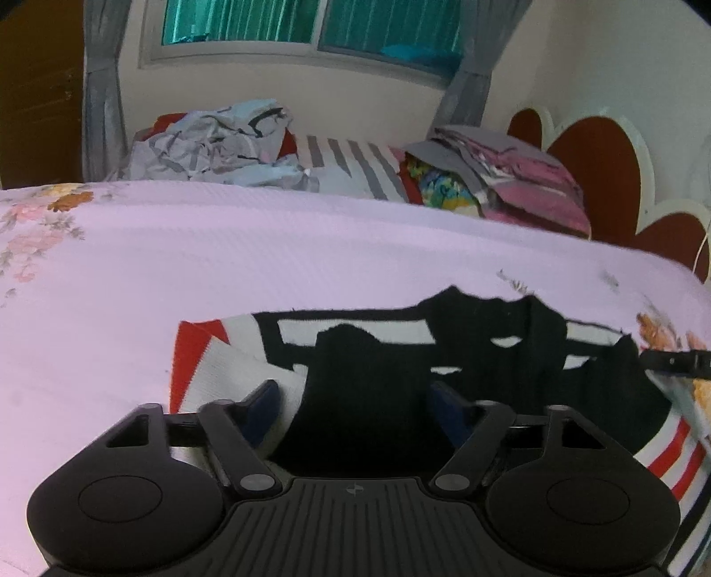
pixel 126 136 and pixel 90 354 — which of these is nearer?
pixel 90 354

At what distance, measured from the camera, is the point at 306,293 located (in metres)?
0.243

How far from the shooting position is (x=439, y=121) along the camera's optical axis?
150.2cm

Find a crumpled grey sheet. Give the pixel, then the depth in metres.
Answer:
(213,147), 0.908 metres

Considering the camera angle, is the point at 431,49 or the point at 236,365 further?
the point at 431,49

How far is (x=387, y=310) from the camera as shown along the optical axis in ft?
0.798

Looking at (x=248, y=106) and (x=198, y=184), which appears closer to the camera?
(x=198, y=184)

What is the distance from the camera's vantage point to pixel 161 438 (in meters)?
0.070

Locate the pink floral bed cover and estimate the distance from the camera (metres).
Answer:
[177, 248], 0.247 metres

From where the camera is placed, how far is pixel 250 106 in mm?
1056

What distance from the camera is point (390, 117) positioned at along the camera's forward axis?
1473mm

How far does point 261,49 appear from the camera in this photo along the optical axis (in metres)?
1.143

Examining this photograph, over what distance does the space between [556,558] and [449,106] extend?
72.21 inches

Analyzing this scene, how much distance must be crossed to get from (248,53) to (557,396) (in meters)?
1.685

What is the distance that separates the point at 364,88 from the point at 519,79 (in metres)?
0.896

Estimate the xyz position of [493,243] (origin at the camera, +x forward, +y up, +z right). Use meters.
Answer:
(0.367, 0.077, 0.162)

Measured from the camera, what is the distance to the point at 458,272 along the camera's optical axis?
0.999 feet

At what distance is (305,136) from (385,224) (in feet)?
4.345

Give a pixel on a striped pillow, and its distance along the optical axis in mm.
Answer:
[350, 168], 1206 mm

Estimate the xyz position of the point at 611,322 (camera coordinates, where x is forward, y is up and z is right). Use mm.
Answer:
(314, -18, 305)
